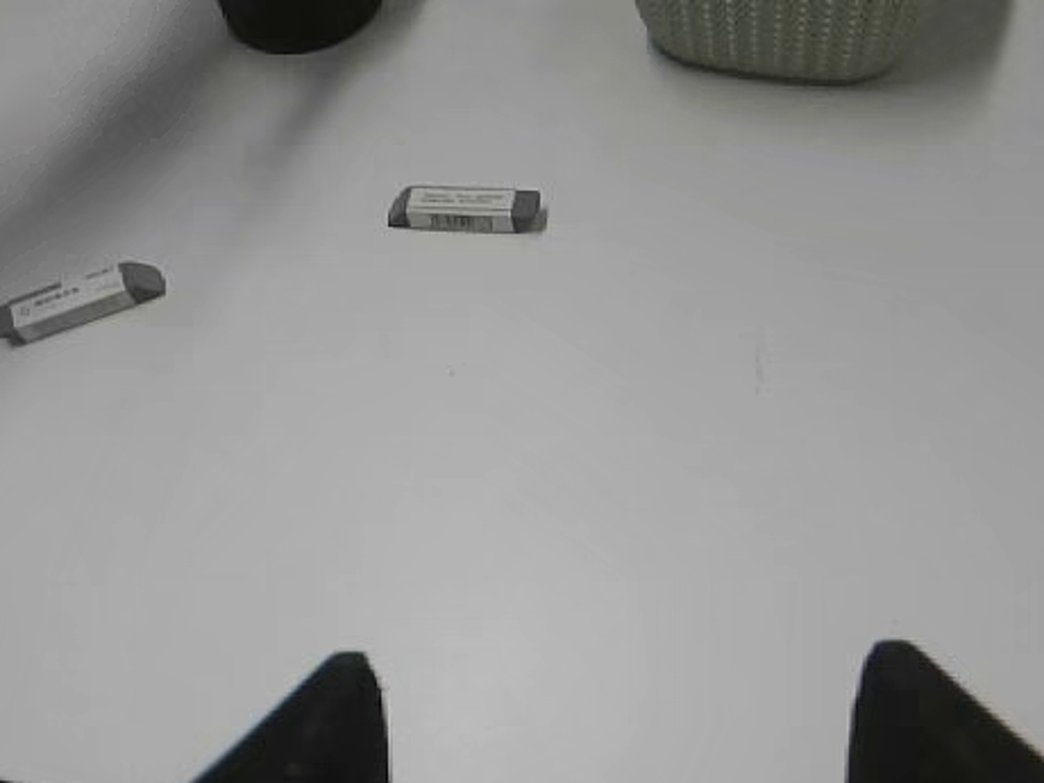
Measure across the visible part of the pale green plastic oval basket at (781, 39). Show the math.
Actual size ~ 11.0 cm
Edges: (654, 40), (908, 40)
Apparent size = 908 - 654 = 254 px
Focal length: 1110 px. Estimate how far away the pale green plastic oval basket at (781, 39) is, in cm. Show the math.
Distance = focal length * actual size / apparent size = 1110 * 11.0 / 254 = 48.1 cm
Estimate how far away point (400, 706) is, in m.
0.36
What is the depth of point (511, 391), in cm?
41.9
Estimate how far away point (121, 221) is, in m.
0.48
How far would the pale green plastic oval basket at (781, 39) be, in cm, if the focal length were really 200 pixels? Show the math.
Distance = focal length * actual size / apparent size = 200 * 11.0 / 254 = 8.7 cm
